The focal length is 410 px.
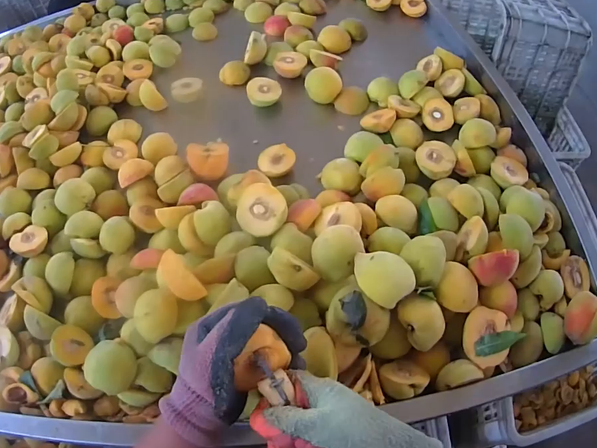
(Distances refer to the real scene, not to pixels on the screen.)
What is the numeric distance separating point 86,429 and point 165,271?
0.667 feet

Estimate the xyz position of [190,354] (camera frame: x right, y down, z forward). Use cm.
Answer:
(-8.4, 10.6, 30.9)

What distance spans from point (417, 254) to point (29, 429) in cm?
48.4

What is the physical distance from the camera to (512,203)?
51.1 cm

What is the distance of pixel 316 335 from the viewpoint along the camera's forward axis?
0.407m

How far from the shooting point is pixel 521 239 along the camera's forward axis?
1.488ft

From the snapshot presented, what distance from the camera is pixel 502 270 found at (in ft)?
1.400

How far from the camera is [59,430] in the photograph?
0.356 meters

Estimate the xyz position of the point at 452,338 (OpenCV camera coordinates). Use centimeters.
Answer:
(19.3, 13.4, 45.8)

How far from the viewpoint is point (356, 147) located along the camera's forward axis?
61.1 centimetres

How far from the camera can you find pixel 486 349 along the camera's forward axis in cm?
40.8

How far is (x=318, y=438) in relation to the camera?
27.0cm

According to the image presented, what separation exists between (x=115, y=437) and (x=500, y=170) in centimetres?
62.9

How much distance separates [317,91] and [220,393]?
0.534 metres

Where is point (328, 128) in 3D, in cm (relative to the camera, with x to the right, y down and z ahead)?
(5.4, -15.9, 67.6)

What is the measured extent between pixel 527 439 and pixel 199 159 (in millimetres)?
682

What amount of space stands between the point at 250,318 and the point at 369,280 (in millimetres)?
146

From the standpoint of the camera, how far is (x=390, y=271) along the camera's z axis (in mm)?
406
